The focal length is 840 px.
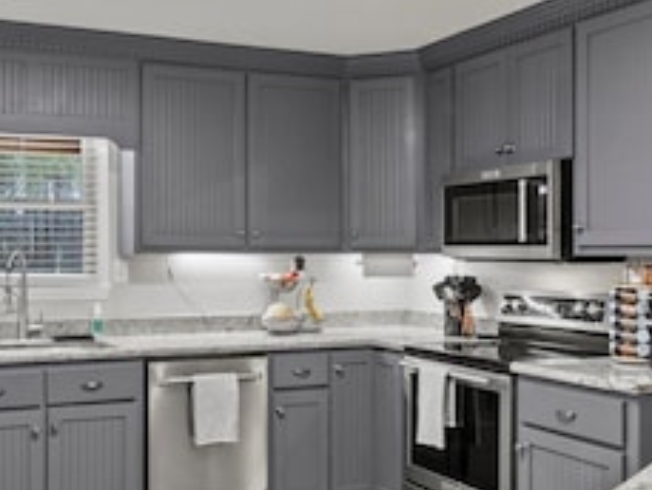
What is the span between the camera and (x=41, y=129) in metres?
4.06

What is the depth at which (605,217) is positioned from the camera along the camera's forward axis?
369 centimetres

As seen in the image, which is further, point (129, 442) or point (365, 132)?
point (365, 132)

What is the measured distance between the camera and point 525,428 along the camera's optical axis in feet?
11.5

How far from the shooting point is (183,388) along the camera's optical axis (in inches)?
155

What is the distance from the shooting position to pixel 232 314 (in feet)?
15.7

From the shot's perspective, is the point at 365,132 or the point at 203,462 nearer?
the point at 203,462

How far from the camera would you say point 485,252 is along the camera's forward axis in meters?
4.25

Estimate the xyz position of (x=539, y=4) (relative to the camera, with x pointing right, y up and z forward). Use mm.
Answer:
(934, 1081, 3914)

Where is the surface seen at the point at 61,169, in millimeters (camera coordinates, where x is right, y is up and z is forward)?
(-1367, 386, 4147)

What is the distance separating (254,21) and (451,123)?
122 cm

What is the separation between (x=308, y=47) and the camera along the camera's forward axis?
462 centimetres

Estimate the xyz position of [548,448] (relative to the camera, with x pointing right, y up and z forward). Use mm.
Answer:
(843, -795, 3405)

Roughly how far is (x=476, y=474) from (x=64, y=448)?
1832mm

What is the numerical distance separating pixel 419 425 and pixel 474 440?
0.34 meters

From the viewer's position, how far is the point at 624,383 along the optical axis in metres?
3.12

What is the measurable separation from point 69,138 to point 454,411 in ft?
7.48

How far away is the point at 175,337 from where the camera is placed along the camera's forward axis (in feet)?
14.7

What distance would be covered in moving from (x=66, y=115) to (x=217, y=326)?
1.45 meters

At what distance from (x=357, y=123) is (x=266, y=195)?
0.69 metres
